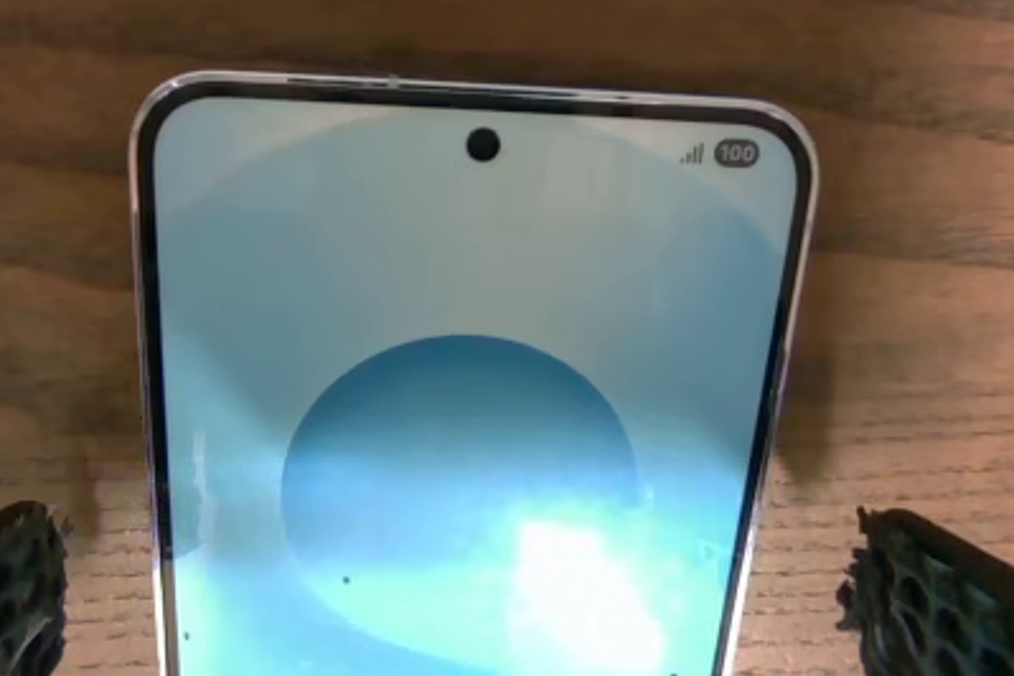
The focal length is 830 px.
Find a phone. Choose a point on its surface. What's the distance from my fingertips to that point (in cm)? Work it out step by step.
Where the fingertips would meet: at (448, 558), depth ≈ 9.5 cm
Phone: at (468, 268), depth ≈ 8.7 cm
Ahead = object depth − fingertip depth = 8.7 − 9.5 = -0.8 cm
Right of the fingertips ≈ 0.2 cm
Down from the fingertips ≈ -3.4 cm
Distance = √(ahead² + right² + down²) = √((-0.8)² + 0.2² + (-3.4)²) = 3.5 cm
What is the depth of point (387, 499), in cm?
9.4
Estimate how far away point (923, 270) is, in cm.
9.9
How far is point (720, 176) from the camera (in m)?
0.087
